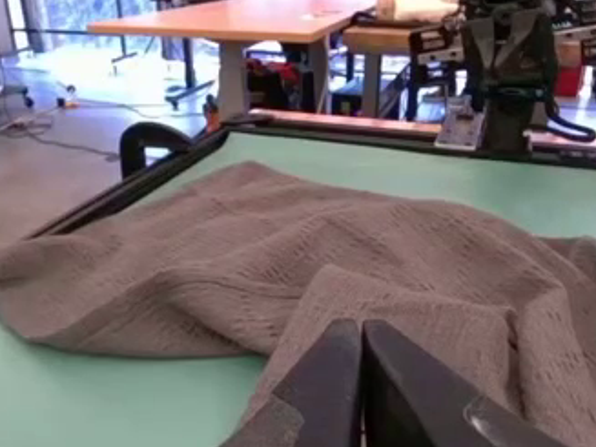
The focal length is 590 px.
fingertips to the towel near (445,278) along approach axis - 276 millimeters.
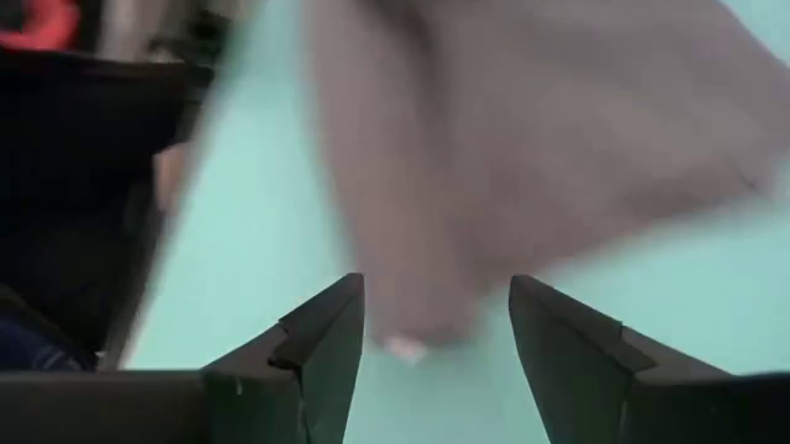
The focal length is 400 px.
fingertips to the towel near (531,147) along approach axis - 129 millimeters.
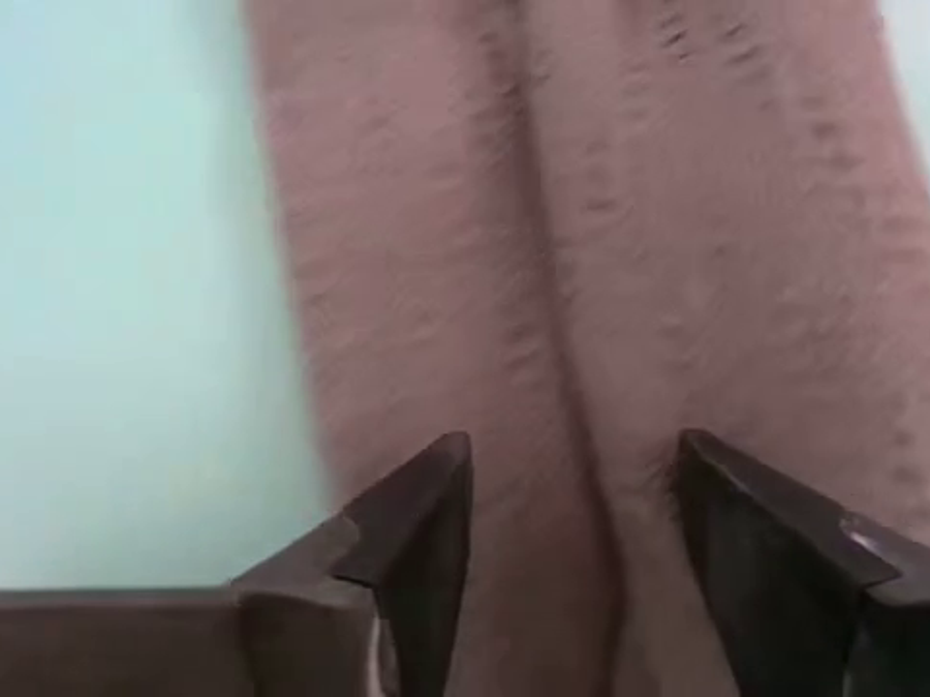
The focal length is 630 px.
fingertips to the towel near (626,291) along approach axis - 18 millimeters.
